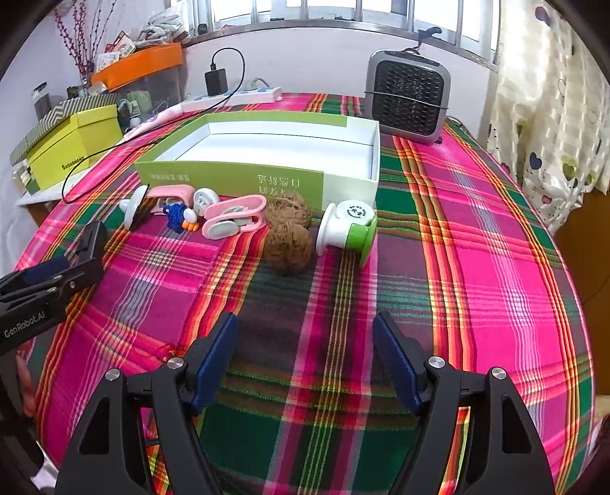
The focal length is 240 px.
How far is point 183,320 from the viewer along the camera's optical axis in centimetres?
12.1

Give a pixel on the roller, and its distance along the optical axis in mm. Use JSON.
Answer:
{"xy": [345, 232], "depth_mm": 133}

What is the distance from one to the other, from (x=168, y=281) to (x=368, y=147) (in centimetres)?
25.2

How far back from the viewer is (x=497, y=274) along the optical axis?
13.8cm

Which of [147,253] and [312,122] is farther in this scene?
[312,122]

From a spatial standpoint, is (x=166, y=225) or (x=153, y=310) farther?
(x=166, y=225)

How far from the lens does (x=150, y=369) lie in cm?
9.9

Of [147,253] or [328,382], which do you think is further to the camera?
[147,253]

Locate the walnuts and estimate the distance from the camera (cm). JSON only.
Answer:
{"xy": [286, 248], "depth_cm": 12.8}

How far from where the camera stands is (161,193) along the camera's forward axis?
0.166 metres

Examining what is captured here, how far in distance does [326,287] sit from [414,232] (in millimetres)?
86

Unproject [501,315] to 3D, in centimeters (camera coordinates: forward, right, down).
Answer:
(11.6, 13.8, 4.2)

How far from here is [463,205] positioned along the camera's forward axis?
19.0cm

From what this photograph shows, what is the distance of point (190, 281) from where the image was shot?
0.138 m

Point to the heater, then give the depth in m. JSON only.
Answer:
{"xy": [408, 103], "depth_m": 0.239}

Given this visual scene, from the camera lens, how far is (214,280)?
139 millimetres

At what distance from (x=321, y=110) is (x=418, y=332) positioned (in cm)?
40.2

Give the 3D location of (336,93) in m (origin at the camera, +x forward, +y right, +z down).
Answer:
(0.518, 0.089, -0.437)

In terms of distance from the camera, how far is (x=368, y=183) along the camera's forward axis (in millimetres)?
154

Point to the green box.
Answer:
[267, 160]

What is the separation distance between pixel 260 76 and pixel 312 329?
2.209 ft
